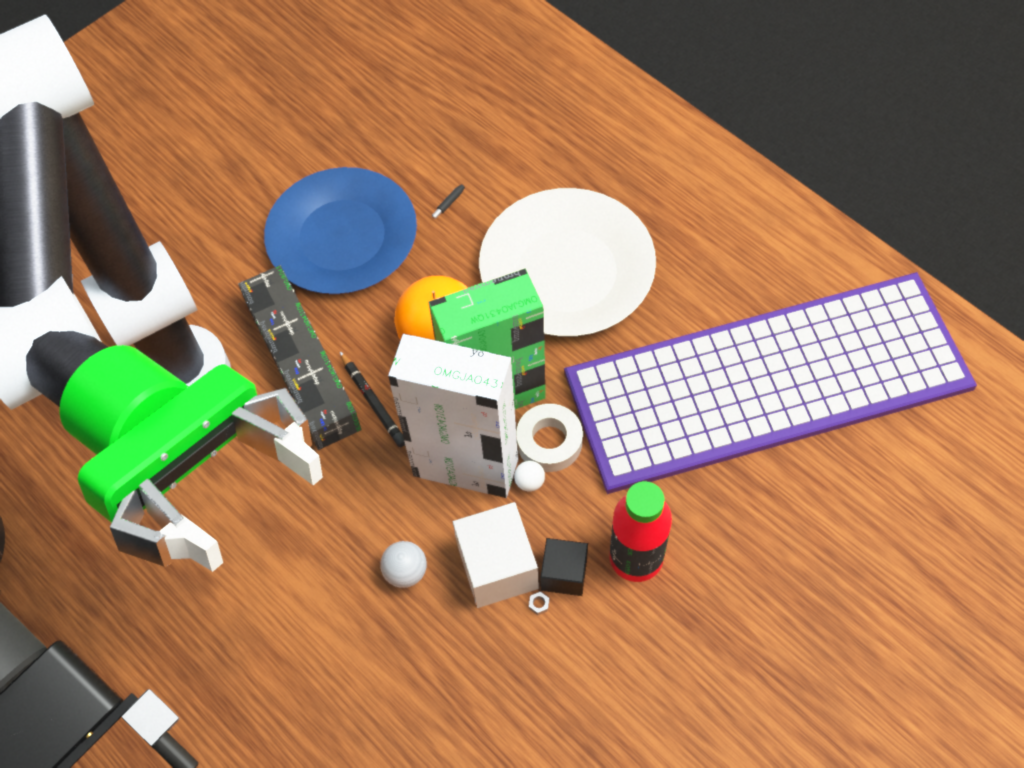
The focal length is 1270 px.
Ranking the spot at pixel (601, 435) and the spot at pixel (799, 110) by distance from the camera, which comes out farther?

the spot at pixel (799, 110)

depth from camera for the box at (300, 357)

1174 mm

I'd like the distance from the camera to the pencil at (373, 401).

1183 mm

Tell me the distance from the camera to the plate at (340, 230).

1282 mm

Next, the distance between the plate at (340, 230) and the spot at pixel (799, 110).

1151 mm

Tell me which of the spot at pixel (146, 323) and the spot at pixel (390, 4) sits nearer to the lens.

the spot at pixel (146, 323)

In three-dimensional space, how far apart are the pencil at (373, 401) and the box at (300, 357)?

79 mm

